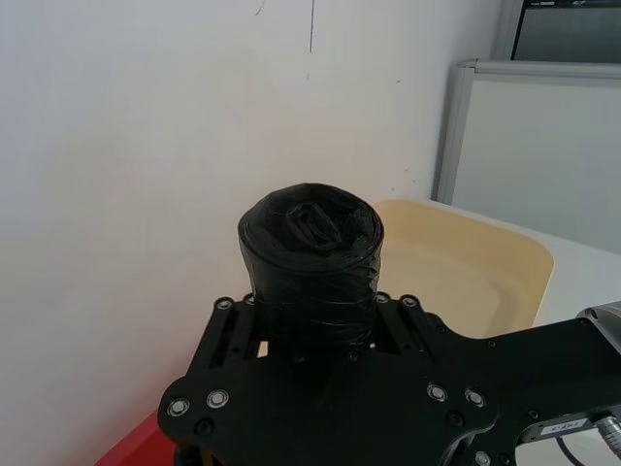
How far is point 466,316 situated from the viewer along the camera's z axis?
55.6 centimetres

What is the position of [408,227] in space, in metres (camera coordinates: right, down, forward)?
(0.174, -0.012, 0.675)

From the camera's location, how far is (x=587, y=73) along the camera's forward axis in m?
0.826

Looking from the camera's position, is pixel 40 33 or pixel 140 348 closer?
pixel 40 33

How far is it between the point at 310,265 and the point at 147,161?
242 millimetres

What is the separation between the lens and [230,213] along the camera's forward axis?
15.65 inches

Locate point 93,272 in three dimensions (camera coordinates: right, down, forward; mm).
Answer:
(-162, 28, 285)

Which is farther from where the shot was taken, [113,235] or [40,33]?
[113,235]

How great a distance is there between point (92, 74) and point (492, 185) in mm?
990

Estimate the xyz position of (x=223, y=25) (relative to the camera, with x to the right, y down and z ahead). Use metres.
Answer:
(-0.075, -0.182, 0.330)

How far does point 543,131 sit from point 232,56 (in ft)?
2.776

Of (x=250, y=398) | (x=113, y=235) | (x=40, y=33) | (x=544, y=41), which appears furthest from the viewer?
(x=544, y=41)

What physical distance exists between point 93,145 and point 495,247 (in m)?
0.591

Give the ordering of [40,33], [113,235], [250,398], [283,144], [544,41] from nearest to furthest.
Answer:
[250,398] < [40,33] < [113,235] < [283,144] < [544,41]

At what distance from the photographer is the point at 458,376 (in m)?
0.111

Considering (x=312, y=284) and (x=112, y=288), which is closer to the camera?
(x=312, y=284)

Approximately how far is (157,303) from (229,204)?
0.119 meters

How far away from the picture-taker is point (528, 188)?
3.191ft

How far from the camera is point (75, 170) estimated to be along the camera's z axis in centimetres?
25.7

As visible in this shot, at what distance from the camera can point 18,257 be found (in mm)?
240

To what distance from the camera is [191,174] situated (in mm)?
342

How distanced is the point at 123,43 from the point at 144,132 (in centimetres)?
6.2

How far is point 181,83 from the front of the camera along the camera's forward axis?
310 mm
